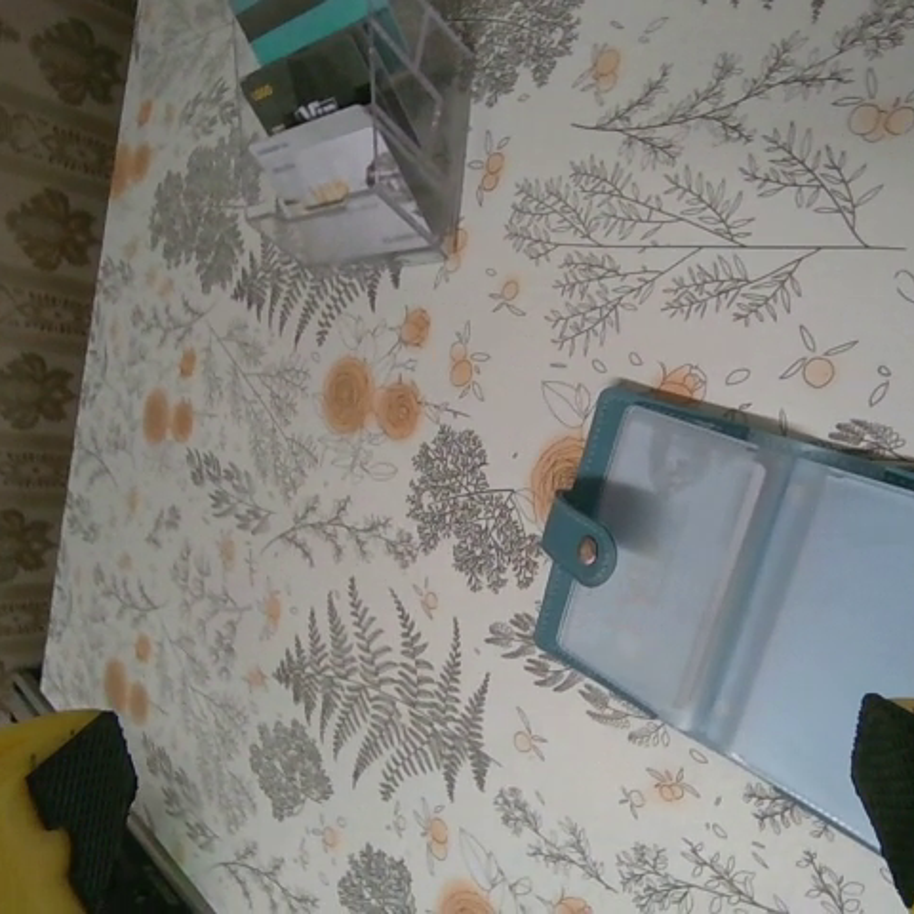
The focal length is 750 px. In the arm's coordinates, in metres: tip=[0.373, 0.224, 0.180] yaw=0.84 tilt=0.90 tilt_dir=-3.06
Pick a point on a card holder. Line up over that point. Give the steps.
Card holder: at (821, 631)
Where the gripper would land: (862, 629)
Gap right in the image ≈ -0.011 m
Gap up in the image ≈ -0.001 m
Image right, in the arm's axes = (cos(yaw), sin(yaw)) = (cos(0.84), sin(0.84)) = (0.667, 0.745)
Image up, in the arm's axes = (-sin(yaw), cos(yaw)) = (-0.745, 0.667)
Move = gap right × image right + gap up × image up = -0.011 × (0.667, 0.745) + (-0.001) × (-0.745, 0.667) = (-0.007, -0.009) m
New position = tip + move = (0.373, 0.224) + (-0.007, -0.009) = (0.366, 0.215) m
Length of the move = √((-0.007)² + (-0.009)²) = 0.011 m
Lined up before the move (within 0.02 m)? 0.011 < 0.02, so yes
